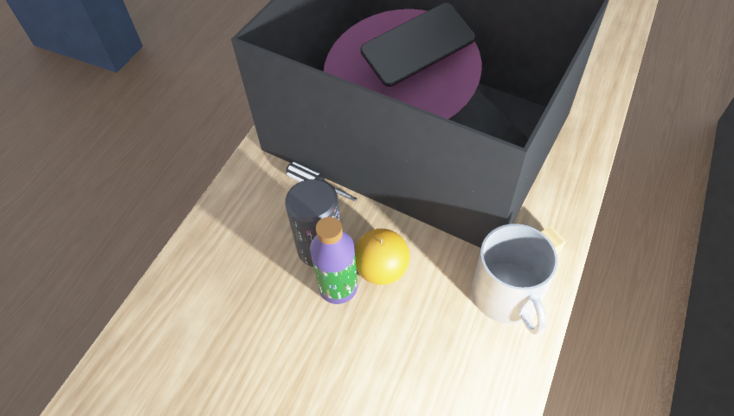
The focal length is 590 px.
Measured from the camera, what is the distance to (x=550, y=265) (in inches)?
28.70

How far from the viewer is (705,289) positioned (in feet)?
4.76

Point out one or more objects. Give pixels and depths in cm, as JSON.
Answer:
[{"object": "screwdriver", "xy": [305, 172], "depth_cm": 88.5}, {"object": "can", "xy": [308, 211], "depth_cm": 72.5}, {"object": "bottle", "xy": [334, 262], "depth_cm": 70.1}, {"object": "phone", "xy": [417, 44], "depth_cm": 84.0}]

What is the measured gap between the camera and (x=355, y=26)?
2.950ft

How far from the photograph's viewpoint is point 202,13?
7.528ft

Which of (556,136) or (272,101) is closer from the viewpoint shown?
(272,101)

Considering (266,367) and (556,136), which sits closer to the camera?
(266,367)

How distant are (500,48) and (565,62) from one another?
10.3 centimetres

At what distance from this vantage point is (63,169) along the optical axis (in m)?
1.87

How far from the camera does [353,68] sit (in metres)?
0.88

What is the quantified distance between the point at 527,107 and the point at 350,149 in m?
0.34

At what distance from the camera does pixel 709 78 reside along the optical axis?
2005mm

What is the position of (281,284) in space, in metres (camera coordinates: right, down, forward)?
(-0.116, 0.104, 0.807)

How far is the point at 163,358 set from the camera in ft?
2.47

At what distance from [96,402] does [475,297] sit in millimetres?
489

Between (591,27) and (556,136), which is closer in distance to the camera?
(591,27)

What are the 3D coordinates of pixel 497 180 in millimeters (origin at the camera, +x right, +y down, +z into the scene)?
(154, -32, 701)

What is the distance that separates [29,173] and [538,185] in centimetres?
164.4
